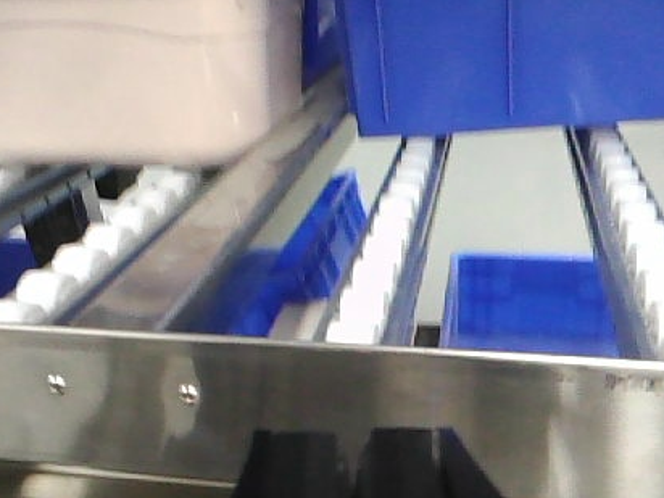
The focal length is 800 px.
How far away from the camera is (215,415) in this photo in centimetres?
32.1

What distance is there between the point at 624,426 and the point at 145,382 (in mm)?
183

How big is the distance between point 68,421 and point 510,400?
18.5 centimetres

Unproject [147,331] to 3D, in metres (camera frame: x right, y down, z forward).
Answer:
(-0.076, 0.034, 0.330)

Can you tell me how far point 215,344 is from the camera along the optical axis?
0.308m

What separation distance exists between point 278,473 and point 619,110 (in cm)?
57.6

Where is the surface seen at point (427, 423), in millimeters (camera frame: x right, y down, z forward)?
(35, 64, 292)

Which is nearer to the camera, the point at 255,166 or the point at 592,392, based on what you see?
the point at 592,392

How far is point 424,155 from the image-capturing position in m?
0.627

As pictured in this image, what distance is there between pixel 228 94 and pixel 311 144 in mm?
69

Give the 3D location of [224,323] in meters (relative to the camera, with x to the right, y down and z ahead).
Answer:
(-0.052, 0.036, 0.390)

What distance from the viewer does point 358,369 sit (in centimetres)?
29.6

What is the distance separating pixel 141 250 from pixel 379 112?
24.4cm

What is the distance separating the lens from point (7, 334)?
1.081ft

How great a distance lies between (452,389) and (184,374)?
0.105 meters

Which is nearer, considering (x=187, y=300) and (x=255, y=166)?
(x=187, y=300)

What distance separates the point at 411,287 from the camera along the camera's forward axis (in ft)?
1.457

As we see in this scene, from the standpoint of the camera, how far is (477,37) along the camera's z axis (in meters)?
0.601

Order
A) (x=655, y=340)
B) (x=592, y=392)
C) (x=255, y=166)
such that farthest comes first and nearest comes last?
(x=255, y=166) → (x=655, y=340) → (x=592, y=392)

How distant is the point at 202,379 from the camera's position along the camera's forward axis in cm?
31.5

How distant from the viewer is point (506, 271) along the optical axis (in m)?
1.266

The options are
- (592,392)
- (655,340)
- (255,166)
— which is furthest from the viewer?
(255,166)

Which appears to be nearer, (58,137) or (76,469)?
(76,469)
